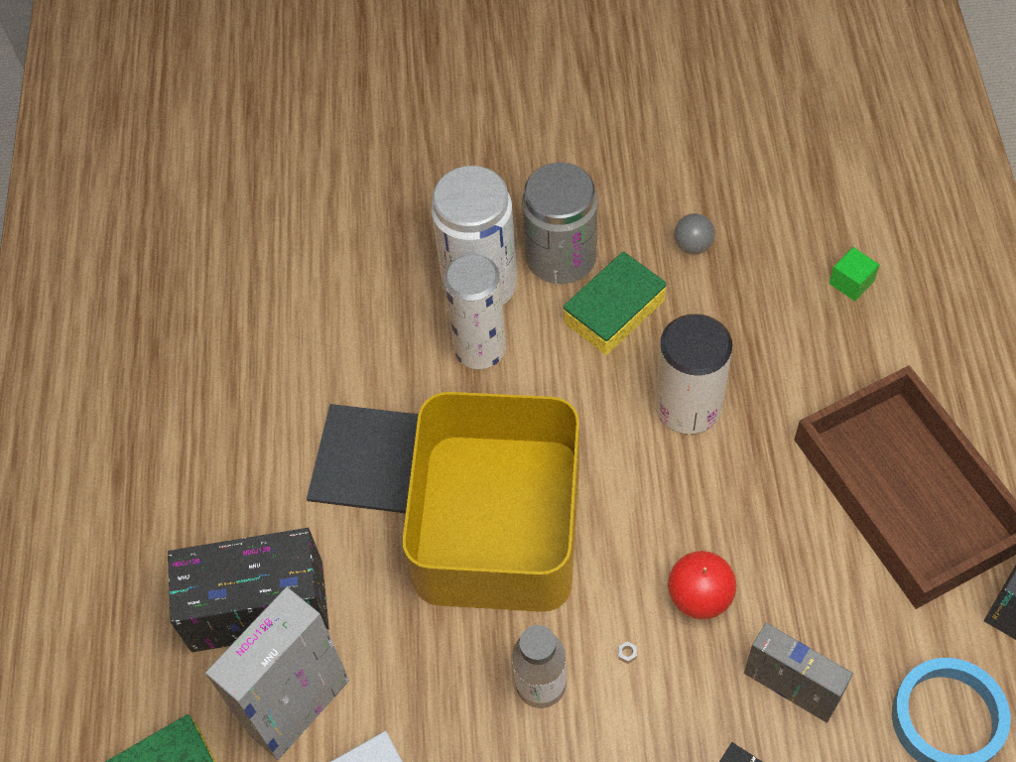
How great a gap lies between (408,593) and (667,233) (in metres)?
0.480

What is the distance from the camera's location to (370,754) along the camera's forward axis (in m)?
1.230

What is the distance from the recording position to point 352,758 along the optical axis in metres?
1.229

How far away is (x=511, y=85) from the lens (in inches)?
64.21

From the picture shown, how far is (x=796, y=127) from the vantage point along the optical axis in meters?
1.581

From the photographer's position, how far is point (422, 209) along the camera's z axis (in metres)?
1.548

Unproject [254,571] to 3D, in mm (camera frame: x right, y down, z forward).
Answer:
(-223, 167, 1259)

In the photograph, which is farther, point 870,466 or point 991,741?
point 870,466

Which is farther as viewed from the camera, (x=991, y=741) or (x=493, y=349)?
(x=493, y=349)

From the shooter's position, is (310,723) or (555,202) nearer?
(310,723)

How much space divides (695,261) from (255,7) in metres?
0.631

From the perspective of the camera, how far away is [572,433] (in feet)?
4.436

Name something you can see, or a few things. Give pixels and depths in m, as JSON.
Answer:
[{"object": "tile", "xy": [364, 458], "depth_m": 1.392}, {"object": "can", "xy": [475, 311], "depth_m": 1.345}]

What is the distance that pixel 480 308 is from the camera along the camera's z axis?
134.3cm

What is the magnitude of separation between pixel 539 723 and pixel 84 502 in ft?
1.618

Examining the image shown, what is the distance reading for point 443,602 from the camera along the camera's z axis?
1.310m

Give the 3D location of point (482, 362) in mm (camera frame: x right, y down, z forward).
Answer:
(-25, -18, 1427)

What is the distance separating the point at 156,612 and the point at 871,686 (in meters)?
0.653
